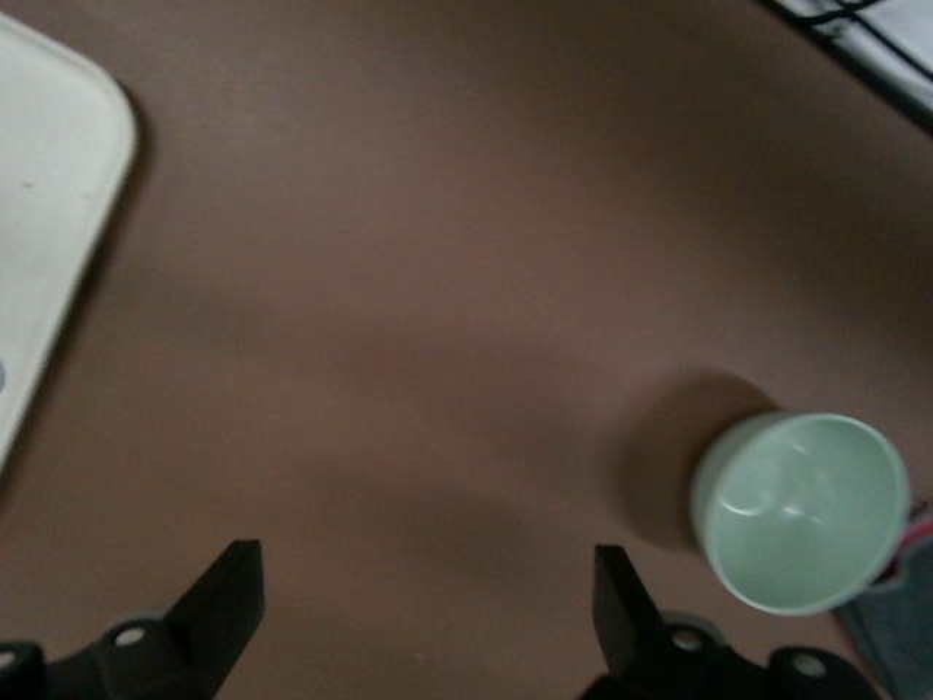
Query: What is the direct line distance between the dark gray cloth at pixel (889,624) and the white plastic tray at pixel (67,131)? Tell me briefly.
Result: Around 575 millimeters, point to point.
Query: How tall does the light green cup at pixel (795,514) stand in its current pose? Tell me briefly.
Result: I'd say 46 millimeters.
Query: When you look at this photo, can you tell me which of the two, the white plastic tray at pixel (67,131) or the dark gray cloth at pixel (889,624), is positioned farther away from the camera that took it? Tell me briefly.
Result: Farther: the dark gray cloth
